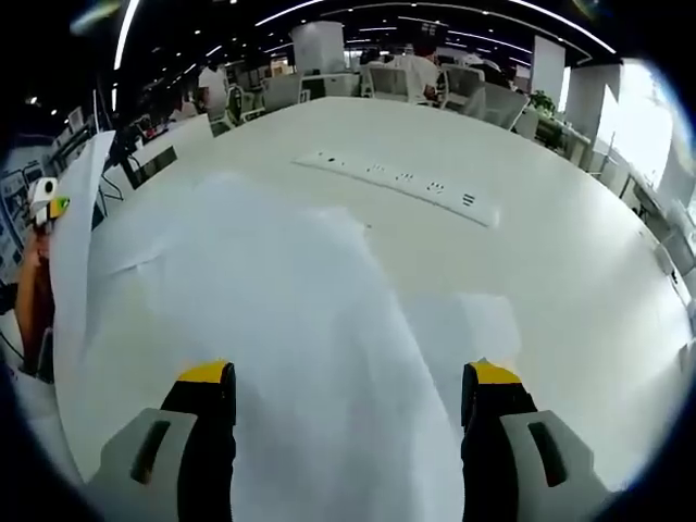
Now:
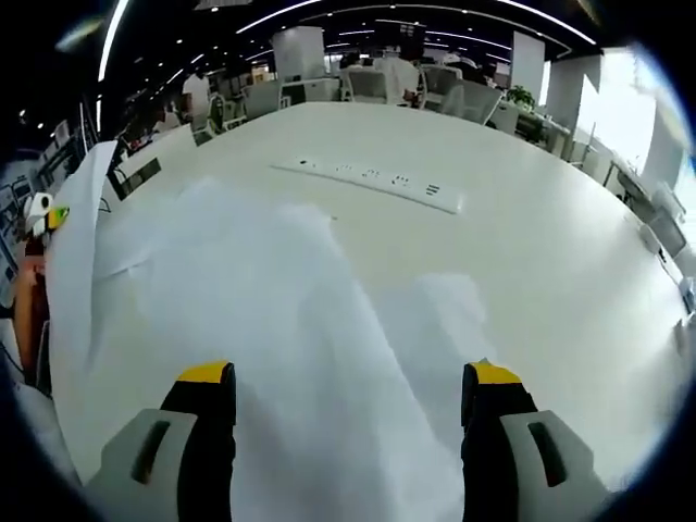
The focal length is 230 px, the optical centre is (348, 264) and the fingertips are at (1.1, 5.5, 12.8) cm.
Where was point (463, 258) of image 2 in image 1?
[499, 275]
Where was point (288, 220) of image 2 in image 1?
[314, 223]
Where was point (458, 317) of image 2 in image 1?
[491, 334]
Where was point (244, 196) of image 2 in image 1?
[265, 193]
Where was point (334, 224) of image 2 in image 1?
[368, 233]
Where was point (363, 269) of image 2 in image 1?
[397, 278]
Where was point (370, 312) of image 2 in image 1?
[404, 326]
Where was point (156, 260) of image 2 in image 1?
[168, 255]
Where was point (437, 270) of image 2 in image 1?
[472, 284]
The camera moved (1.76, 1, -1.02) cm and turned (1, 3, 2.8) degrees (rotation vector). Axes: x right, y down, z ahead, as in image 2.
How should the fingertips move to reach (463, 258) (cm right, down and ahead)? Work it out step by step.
Same point in image 1: (499, 275)
Lens distortion: too large to triangulate
Depth by eye ≈ 18.7 cm
Right of the camera ≈ 10.3 cm
Down from the camera ≈ -0.5 cm
From the fingertips = (right, down, depth) − fingertips = (10.3, -0.5, 18.7) − (1.1, 5.5, 12.8) = (9.2, -6.0, 5.9) cm
Is that point where the fingertips would close? no
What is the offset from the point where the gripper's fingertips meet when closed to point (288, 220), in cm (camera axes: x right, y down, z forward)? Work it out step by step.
Same point in image 1: (314, 223)
Lens distortion: too large to triangulate
Depth by eye ≈ 23.4 cm
Right of the camera ≈ -6.3 cm
Down from the camera ≈ -4.6 cm
From the fingertips = (right, down, depth) − fingertips = (-6.3, -4.6, 23.4) − (1.1, 5.5, 12.8) = (-7.4, -10.1, 10.6) cm
Is that point where the fingertips would close? no
